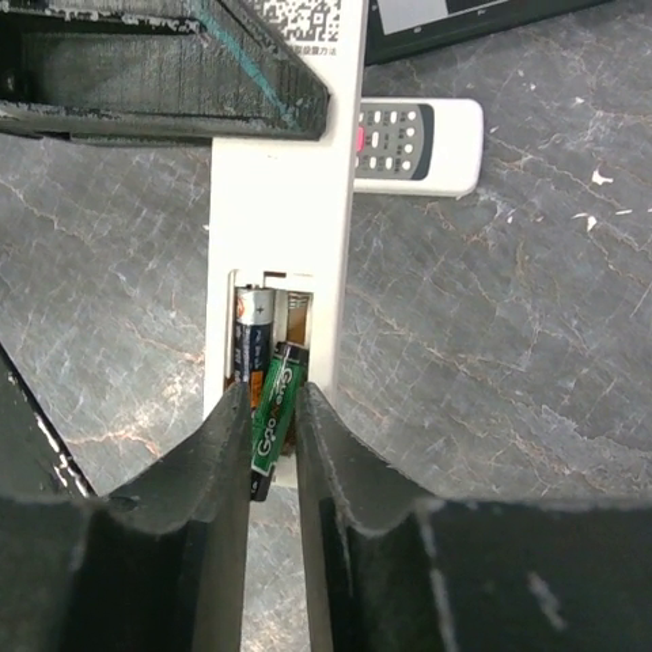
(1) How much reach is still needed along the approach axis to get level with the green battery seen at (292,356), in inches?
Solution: around 0.5 inches
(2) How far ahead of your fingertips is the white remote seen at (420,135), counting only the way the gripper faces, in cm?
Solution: around 21.0 centimetres
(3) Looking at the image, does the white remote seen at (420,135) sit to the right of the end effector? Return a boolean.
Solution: true
